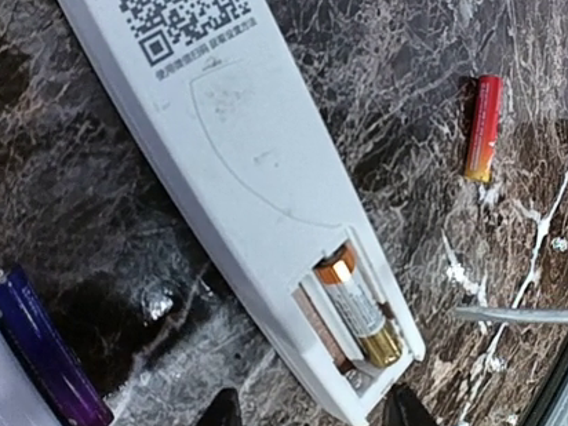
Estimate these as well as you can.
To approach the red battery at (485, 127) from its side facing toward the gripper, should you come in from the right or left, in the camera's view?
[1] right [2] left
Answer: 2
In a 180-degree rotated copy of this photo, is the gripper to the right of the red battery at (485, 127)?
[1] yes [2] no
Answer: 1
